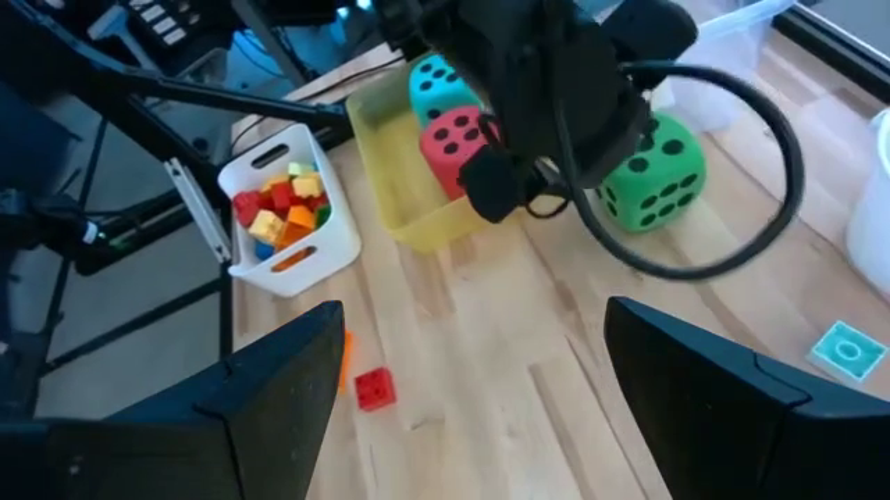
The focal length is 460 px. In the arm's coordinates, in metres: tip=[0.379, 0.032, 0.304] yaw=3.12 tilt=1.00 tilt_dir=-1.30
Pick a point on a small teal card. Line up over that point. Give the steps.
Small teal card: pixel (842, 346)
Going straight down, the gripper lands at: (616, 475)
Offset right in the image ≈ 0.171 m
Offset up in the image ≈ 0.075 m
Image right, in the arm's axes = (cos(yaw), sin(yaw)) = (cos(3.12), sin(3.12)) = (-1.000, 0.022)
Image up, in the arm's axes = (-sin(yaw), cos(yaw)) = (-0.022, -1.000)
Move = offset right * image right + offset up * image up = 0.171 * (-1.000, 0.022) + 0.075 * (-0.022, -1.000) = (-0.173, -0.071) m
Goal = tip + move = (0.379, 0.032) + (-0.173, -0.071) = (0.206, -0.039) m
Distance to move = sqrt((-0.173)^2 + (-0.071)^2) = 0.187 m
Already lined up (within 0.02 m)? 0.187 >= 0.02, so no
